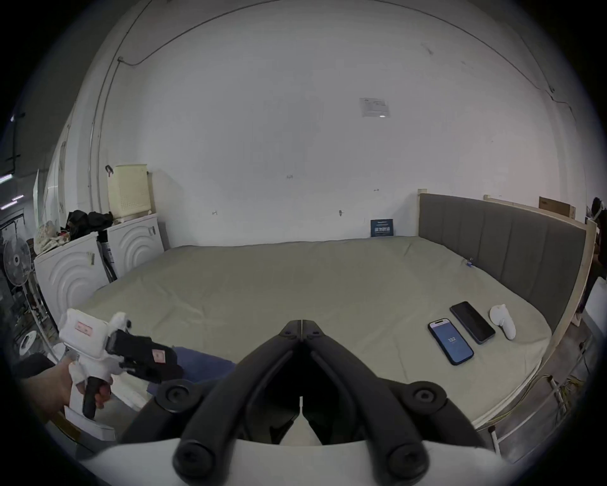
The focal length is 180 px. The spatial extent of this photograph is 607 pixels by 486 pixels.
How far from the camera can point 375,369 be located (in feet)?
0.966

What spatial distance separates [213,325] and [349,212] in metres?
1.086

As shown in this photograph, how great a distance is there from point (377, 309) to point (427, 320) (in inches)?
5.99

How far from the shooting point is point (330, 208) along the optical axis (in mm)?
1239

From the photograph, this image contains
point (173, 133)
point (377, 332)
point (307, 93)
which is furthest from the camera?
point (173, 133)

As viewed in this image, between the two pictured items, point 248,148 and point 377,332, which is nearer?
point 377,332

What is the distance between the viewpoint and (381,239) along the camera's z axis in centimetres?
114.2

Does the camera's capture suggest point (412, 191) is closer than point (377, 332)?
No

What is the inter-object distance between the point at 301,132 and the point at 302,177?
330mm

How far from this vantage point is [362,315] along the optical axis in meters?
0.463

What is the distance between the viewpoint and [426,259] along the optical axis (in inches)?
27.70

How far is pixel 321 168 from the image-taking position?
3.824 feet

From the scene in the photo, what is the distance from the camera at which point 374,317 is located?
447mm

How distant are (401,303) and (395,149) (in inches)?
43.80

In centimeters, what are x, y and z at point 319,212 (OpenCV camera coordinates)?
(11.4, -21.6, 125.3)

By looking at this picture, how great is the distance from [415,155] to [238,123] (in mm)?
1347

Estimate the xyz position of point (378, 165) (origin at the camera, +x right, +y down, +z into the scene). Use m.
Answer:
(0.530, -0.554, 1.125)

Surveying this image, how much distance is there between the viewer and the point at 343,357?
69 mm

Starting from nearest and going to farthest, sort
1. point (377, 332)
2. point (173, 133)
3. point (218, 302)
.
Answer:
point (377, 332), point (218, 302), point (173, 133)

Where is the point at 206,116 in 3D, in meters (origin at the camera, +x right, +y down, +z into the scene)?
(-0.788, -1.023, 1.079)

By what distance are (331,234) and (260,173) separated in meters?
0.674

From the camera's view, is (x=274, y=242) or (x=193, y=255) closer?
(x=193, y=255)

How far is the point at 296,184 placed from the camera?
3.971 feet
